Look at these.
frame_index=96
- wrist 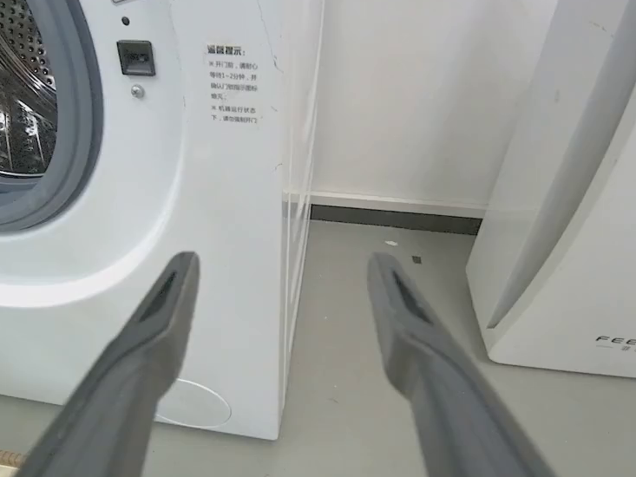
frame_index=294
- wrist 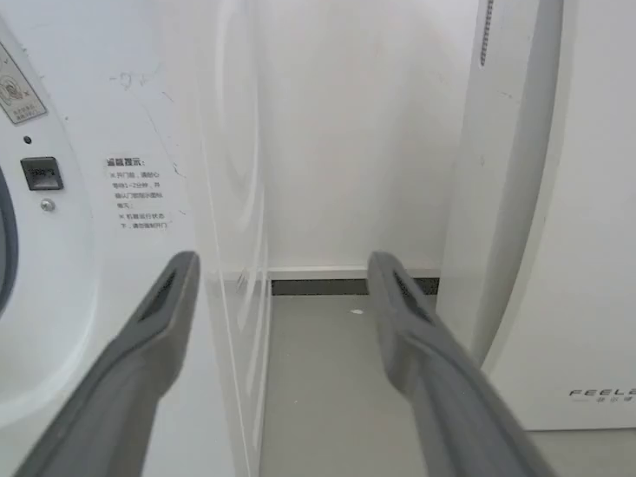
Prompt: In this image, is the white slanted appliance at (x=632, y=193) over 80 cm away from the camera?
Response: No.

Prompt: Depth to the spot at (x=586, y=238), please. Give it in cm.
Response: About 45.3 cm.

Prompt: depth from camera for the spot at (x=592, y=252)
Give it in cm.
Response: It's roughly 46.2 cm from the lens.

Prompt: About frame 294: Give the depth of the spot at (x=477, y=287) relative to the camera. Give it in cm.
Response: Roughly 56.3 cm from the viewpoint.

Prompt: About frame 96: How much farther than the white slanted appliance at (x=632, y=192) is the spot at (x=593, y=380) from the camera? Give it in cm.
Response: The spot at (x=593, y=380) sits 22.1 cm further back.

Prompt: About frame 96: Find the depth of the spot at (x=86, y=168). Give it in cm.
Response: 32.5 cm from the camera.

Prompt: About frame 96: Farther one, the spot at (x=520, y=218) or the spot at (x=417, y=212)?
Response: The more distant is the spot at (x=417, y=212).

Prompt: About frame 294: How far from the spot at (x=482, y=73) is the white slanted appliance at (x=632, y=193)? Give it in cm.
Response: That's roughly 20.4 cm.

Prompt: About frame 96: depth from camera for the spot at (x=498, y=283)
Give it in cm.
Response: The depth is 65.1 cm.

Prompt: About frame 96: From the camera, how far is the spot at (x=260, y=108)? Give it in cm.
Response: I'd estimate 26.4 cm.

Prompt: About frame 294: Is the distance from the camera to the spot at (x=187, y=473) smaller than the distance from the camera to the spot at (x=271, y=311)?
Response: Yes.

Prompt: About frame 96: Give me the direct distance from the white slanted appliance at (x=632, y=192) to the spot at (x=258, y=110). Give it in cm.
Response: Roughly 40.1 cm in a straight line.

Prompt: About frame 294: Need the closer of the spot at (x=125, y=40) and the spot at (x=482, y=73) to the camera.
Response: Closer: the spot at (x=125, y=40)

